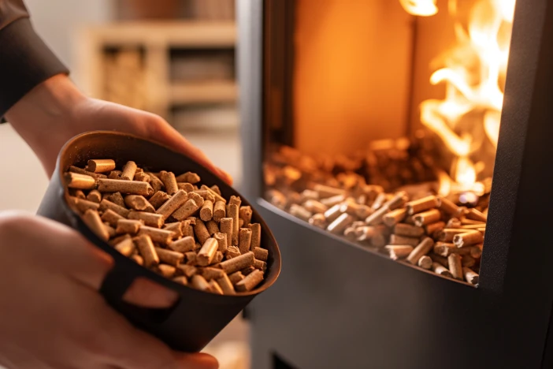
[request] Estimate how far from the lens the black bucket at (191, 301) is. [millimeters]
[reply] It's about 476 mm away.
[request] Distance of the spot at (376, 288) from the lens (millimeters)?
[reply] Its depth is about 621 mm.
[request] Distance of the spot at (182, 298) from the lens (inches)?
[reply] It's roughly 19 in from the lens.
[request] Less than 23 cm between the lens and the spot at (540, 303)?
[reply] No
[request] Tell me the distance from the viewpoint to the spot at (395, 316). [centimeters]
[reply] Estimated at 61 cm.
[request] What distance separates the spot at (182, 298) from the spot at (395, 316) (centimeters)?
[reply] ~21 cm
